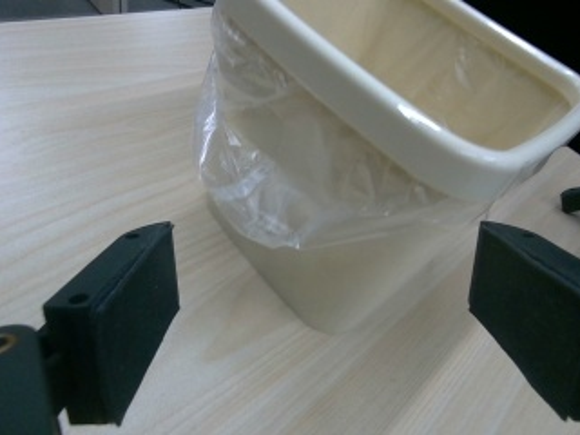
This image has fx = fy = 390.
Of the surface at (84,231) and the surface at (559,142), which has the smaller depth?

Looks like the surface at (559,142).

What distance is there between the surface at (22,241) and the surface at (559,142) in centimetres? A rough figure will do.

Somewhere around 27 cm.

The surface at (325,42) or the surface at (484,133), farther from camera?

The surface at (484,133) is deeper.

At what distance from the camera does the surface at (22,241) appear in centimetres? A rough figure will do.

Close to 23 cm.

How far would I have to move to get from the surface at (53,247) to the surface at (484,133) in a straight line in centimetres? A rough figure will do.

approx 28 cm

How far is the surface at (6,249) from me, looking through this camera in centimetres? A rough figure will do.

I'd say 22 cm.

